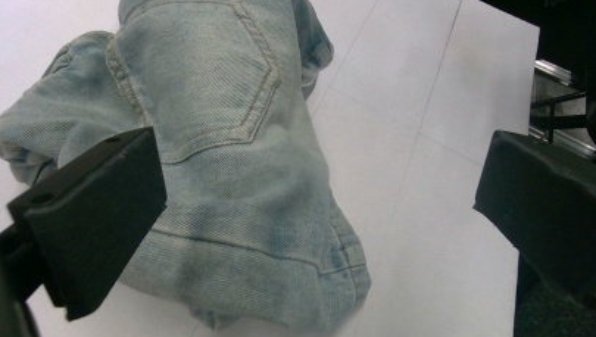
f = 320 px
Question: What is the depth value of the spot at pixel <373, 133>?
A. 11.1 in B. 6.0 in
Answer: A. 11.1 in

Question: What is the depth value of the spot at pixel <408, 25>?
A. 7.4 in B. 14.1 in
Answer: B. 14.1 in

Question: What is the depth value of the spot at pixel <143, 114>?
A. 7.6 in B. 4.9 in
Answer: A. 7.6 in

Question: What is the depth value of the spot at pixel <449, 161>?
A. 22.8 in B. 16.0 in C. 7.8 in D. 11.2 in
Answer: D. 11.2 in

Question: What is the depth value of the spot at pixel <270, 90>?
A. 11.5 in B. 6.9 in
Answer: B. 6.9 in

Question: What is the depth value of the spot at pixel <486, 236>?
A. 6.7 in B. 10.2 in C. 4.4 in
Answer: B. 10.2 in

